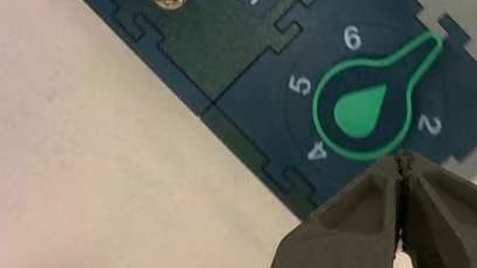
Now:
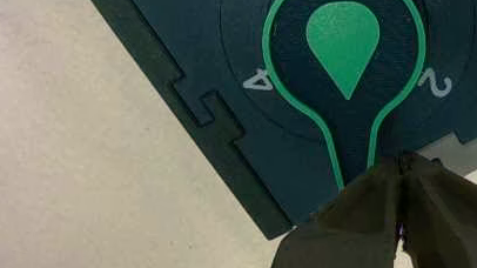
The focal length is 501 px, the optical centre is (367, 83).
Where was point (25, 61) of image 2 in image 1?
[147, 200]
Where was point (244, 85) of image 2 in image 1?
[309, 157]
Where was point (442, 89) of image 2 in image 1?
[435, 127]
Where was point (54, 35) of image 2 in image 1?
[166, 176]
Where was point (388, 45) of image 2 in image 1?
[387, 104]
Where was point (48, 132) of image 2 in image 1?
[169, 253]
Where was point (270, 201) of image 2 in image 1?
hidden
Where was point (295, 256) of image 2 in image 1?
on the gripper
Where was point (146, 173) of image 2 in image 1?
out of view
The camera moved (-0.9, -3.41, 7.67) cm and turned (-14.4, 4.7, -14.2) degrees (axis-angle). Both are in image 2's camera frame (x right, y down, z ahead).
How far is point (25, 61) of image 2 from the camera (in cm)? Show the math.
Same point in image 1: (147, 200)
Lens distortion: small
Without the rotation = (147, 200) rotated by (14.4, -4.7, 14.2) degrees = (92, 11)
Disparity in x = 92 - 25 = 67 px
Pixels from centre = 92 - 367 = -275 px
Depth = (focal length * move right - pixels from centre * move ahead) / disparity = (501 * (-0.9) - (-275) * 7.67) / 67 = (-450.9 - (-2109.25)) / 67 = 1658.35 / 67 = 24.8 cm
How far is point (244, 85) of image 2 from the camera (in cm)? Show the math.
Same point in image 1: (309, 157)
Lens distortion: small
Without the rotation = (309, 157) rotated by (14.4, -4.7, 14.2) degrees = (266, 10)
Disparity in y = 10 - 85 = -75 px
Pixels from centre = 10 - 83 = -73 px
Depth = (focal length * move down - pixels from centre * move ahead) / disparity = (501 * (-3.41) - (-73) * 7.67) / (-75) = (-1708.41 - (-559.91)) / (-75) = -1148.5 / (-75) = 15.3 cm
